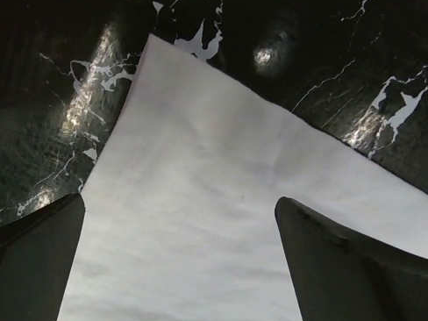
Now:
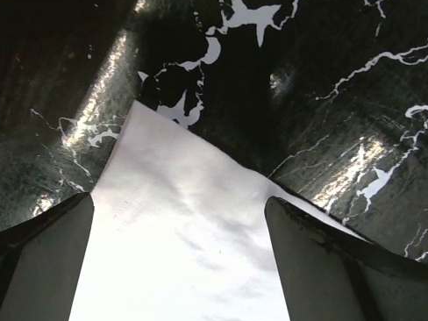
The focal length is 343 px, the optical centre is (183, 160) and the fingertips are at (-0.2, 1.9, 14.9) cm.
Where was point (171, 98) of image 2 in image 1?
[188, 30]
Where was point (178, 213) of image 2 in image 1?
[198, 157]
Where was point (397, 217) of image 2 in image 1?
[425, 146]
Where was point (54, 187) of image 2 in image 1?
[68, 139]
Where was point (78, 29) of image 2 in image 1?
out of view
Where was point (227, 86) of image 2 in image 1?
[247, 12]
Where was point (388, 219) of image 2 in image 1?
[415, 150]
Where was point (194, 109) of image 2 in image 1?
[212, 40]
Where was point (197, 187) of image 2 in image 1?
[218, 126]
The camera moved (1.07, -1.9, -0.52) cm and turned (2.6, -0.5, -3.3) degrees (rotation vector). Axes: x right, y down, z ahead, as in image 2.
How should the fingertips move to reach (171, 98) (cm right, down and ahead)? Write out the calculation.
In image 1: (188, 30)
Lens distortion: small
Without the rotation = (188, 30) rotated by (-2.6, 0.5, 3.3) degrees = (198, 48)
Parallax in y = 48 - 98 = -50 px
Pixels from centre = 48 - 160 = -112 px
Depth = (focal length * move down - pixels from centre * move ahead) / parallax = (343 * (-1.9) - (-112) * (-0.52)) / (-50) = (-651.7 - 58.24) / (-50) = -709.94 / (-50) = 14.2 cm
Right of the camera = (x - centre x) * depth / focal length = (171 - 183) * 14.2 / 343 = -0.5 cm
Down from the camera = (y - centre y) * depth / focal length = (98 - 160) * 14.2 / 343 = -2.6 cm
Offset = (right, down, depth) - fingertips = (-0.5, -2.6, 14.2) - (-0.2, 1.9, 14.9) = (-0.3, -4.5, -0.7) cm
Between the fingers? no
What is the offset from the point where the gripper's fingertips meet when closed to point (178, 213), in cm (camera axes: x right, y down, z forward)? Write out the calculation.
In image 1: (198, 157)
Lens distortion: small
Without the rotation = (198, 157) rotated by (-2.6, 0.5, 3.3) degrees = (201, 174)
Parallax in y = 174 - 213 = -39 px
Pixels from centre = 174 - 160 = 14 px
Depth = (focal length * move down - pixels from centre * move ahead) / parallax = (343 * (-1.9) - 14 * (-0.52)) / (-39) = (-651.7 - (-7.28)) / (-39) = -644.42 / (-39) = 16.5 cm
Right of the camera = (x - centre x) * depth / focal length = (178 - 183) * 16.5 / 343 = -0.2 cm
Down from the camera = (y - centre y) * depth / focal length = (213 - 160) * 16.5 / 343 = 2.5 cm
Offset = (right, down, depth) - fingertips = (-0.2, 2.5, 16.5) - (-0.2, 1.9, 14.9) = (0.0, 0.6, 1.6) cm
Between the fingers? maybe
